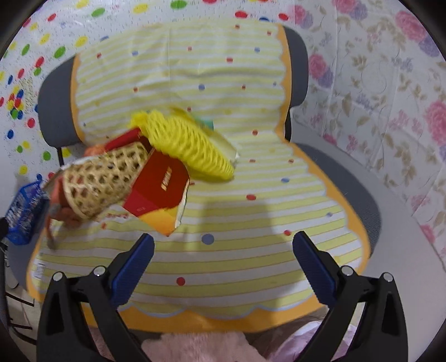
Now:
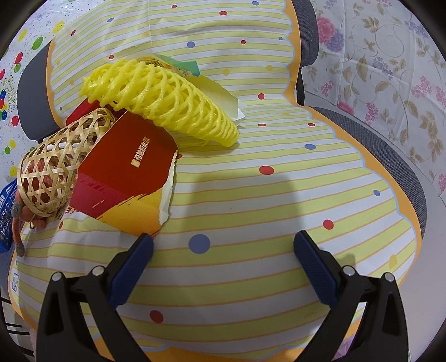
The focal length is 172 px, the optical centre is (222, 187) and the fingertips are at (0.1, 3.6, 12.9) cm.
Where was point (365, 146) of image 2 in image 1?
[330, 179]
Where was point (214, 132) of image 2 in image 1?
[218, 170]
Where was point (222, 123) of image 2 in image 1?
[223, 164]
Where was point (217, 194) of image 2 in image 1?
[218, 211]
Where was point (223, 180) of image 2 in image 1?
[221, 202]
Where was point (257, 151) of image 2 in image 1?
[246, 183]
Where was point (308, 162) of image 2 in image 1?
[281, 192]
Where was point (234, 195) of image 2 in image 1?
[229, 212]
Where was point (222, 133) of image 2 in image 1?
[223, 171]
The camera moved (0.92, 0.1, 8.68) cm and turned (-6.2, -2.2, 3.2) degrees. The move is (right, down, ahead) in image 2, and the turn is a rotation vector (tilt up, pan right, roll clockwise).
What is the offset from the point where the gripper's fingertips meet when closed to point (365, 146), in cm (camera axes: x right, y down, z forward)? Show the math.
Match in image 1: (330, 179)
Lens distortion: too large to triangulate
Depth ~ 17.6 cm
Right of the camera ~ 20.2 cm
Down from the camera ~ -5.9 cm
Offset = (right, down, depth) - fingertips = (20.2, -5.9, 17.6) - (0.1, 3.6, 12.9) = (20.1, -9.5, 4.7) cm
Between the fingers? no
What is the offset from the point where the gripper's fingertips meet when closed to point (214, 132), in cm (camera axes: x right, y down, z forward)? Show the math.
Match in image 1: (218, 170)
Lens distortion: too large to triangulate
Depth ~ 13.9 cm
Right of the camera ~ -0.7 cm
Down from the camera ~ -4.7 cm
Offset = (right, down, depth) - fingertips = (-0.7, -4.7, 13.9) - (0.1, 3.6, 12.9) = (-0.8, -8.3, 1.0) cm
Between the fingers? no
